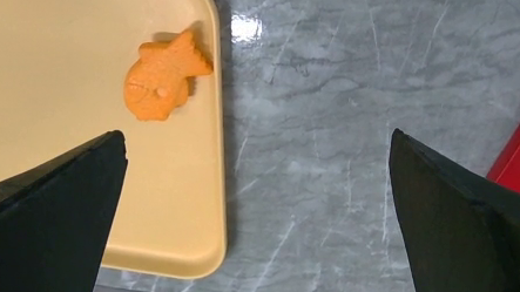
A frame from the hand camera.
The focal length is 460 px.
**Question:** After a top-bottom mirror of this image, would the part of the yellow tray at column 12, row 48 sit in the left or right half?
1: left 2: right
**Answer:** 1

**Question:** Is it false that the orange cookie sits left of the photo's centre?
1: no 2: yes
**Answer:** 1

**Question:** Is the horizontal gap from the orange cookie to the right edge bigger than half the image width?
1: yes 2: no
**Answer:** 1

